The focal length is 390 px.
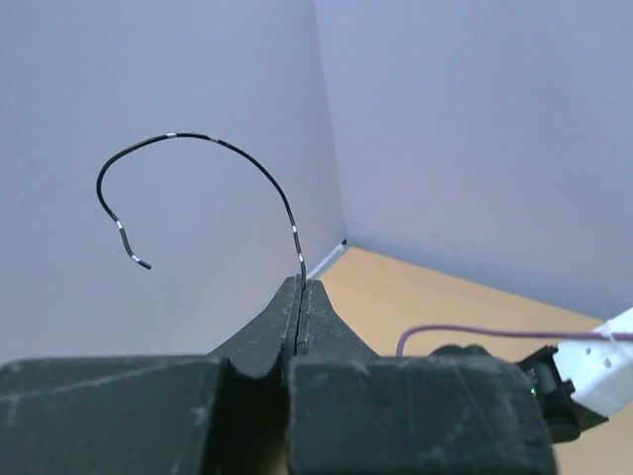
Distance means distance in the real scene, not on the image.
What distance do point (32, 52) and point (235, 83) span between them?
11.94 inches

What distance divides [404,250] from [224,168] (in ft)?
1.703

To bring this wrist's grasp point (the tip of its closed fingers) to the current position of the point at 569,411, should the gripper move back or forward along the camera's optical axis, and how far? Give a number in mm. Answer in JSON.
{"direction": "forward", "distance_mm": 230}

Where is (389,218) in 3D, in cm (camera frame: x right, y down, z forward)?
(17.6, -6.3, 97.8)

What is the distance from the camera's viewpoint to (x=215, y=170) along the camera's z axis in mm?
688

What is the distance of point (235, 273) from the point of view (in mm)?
797

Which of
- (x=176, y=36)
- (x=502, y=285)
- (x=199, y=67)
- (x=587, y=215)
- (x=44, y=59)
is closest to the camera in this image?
(x=44, y=59)

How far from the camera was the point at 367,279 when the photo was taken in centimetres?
95.4

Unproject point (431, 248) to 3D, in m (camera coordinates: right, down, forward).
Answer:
(0.274, 0.014, 0.946)

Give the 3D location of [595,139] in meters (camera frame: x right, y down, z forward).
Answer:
(0.453, -0.170, 0.627)

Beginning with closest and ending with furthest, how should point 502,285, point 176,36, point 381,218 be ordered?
point 176,36 < point 502,285 < point 381,218

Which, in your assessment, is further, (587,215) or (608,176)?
(587,215)

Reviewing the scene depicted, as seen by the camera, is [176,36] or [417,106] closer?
[176,36]

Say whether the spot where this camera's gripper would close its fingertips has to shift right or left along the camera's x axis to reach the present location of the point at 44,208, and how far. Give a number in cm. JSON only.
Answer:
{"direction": "left", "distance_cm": 34.6}

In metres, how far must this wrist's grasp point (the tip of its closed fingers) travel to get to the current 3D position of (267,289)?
0.759

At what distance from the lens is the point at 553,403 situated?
380 mm

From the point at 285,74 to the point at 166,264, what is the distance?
430mm

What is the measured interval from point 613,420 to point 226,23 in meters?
0.885

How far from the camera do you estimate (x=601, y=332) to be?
372 mm

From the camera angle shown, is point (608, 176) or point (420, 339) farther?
point (420, 339)

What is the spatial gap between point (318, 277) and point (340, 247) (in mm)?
135

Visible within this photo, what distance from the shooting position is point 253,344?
8.3 cm

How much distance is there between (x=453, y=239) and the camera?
2.938ft

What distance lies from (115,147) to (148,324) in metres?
0.297

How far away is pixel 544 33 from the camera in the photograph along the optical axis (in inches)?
23.31

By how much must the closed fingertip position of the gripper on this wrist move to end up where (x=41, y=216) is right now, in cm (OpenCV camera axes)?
(-34.9, -5.1, 33.9)

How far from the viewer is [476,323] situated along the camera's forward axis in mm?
793
